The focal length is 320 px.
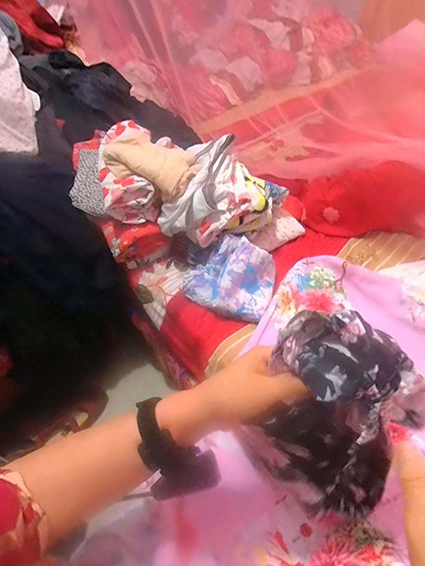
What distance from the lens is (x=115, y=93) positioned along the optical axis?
3.088ft

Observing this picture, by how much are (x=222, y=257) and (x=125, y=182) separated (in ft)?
0.844

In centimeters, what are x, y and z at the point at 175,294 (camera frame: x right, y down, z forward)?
(-8.1, 2.5, 69.5)

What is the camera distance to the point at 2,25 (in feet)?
2.772

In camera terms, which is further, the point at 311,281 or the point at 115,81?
the point at 115,81

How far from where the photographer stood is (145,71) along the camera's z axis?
1189 millimetres

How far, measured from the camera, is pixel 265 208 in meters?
0.664

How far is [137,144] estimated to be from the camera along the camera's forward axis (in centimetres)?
71.5

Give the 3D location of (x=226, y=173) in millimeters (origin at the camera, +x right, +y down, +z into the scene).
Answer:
(29, -224, 651)

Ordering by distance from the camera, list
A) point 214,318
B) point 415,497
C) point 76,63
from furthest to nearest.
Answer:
point 76,63, point 214,318, point 415,497

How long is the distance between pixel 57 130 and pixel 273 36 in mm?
1384

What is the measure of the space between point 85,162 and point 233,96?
0.963 meters

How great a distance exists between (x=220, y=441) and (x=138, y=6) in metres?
1.280

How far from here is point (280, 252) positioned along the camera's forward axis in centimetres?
75.4

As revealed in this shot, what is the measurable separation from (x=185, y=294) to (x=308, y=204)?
37.6 cm

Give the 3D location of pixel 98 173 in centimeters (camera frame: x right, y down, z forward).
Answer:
(-26.0, -25.0, 72.7)

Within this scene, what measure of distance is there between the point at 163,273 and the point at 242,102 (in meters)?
1.102

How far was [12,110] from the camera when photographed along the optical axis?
27.13 inches

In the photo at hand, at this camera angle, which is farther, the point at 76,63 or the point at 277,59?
the point at 277,59

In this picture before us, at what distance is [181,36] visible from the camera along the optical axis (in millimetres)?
1563

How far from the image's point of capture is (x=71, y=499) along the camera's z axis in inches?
12.77

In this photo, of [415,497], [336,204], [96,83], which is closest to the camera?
[415,497]

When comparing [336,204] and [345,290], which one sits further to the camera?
[336,204]
